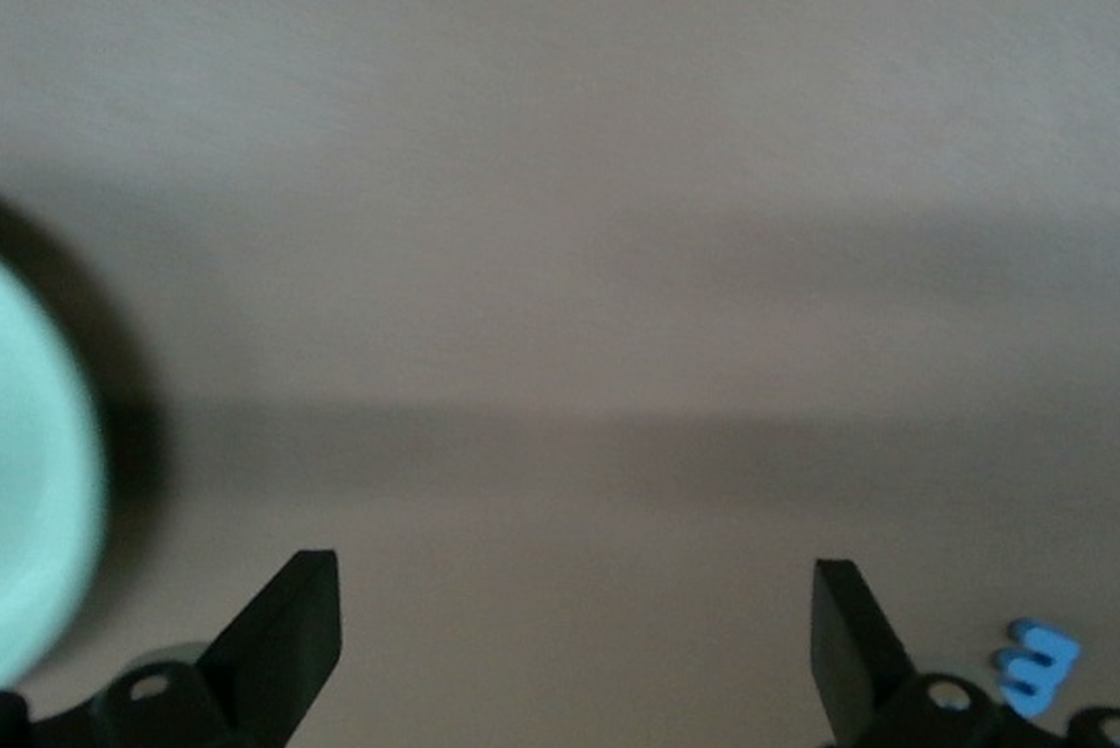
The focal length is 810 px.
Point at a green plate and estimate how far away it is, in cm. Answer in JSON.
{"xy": [11, 494], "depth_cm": 28.0}
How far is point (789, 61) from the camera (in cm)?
27.7
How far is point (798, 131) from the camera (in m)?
0.282
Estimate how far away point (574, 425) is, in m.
0.294
